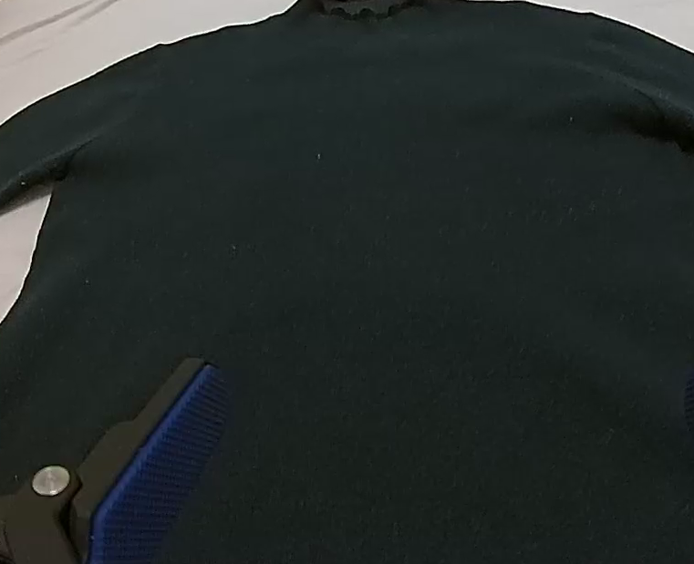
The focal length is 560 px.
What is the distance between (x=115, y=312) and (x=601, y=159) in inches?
12.29

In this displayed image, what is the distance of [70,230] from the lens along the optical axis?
1.205 ft

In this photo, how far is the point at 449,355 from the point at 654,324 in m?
0.106

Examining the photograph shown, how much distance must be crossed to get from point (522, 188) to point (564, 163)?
0.035 m

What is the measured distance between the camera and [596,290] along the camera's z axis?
27.3 centimetres

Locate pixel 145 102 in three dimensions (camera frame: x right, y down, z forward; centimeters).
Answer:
(-17.6, -14.3, 44.2)

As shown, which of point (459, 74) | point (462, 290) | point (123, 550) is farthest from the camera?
point (459, 74)

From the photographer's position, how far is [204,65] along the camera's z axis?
46.1 centimetres

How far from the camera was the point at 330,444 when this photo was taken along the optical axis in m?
0.253

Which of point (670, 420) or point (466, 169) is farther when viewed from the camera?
point (466, 169)

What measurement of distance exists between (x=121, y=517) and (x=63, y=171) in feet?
1.311

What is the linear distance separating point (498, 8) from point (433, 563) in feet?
1.422

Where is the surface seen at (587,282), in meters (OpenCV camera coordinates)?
(0.125, 0.002, 0.277)

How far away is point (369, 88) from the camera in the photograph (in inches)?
15.68

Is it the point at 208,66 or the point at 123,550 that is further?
the point at 208,66

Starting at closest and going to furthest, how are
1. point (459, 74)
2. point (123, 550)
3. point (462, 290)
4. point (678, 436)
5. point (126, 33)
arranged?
point (123, 550), point (678, 436), point (462, 290), point (459, 74), point (126, 33)

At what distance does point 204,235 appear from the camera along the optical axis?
341 millimetres

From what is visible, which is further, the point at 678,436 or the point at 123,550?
the point at 678,436

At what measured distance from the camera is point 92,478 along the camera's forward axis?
86mm

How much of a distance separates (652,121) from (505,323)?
0.183m

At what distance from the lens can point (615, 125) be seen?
332 mm

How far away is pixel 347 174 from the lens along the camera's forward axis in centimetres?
35.0

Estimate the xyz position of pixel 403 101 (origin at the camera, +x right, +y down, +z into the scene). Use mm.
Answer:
(38, -126, 381)
